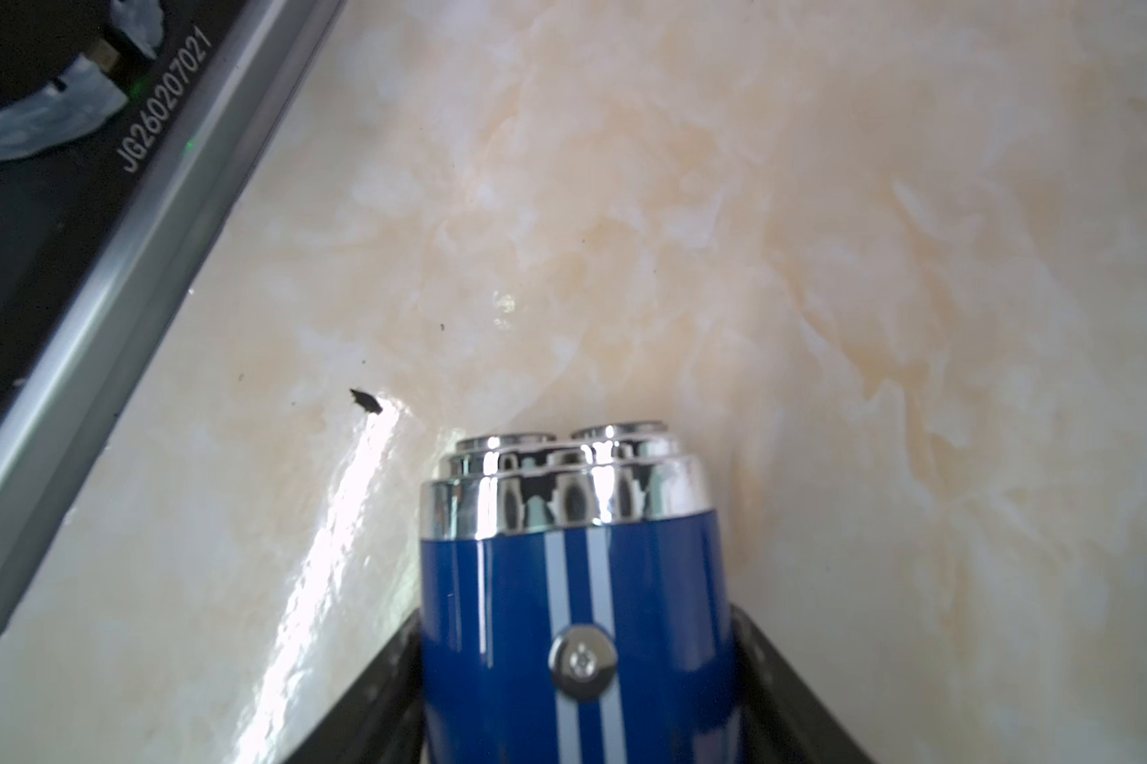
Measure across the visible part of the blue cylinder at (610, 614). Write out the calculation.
True size ≈ 4.9 cm
Endpoints: (422, 623), (729, 609)
Size in the image = √((729 - 422)² + (623 - 609)²) = 307 px
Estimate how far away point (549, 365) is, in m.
0.113
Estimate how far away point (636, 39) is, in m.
0.137
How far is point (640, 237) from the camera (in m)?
0.121
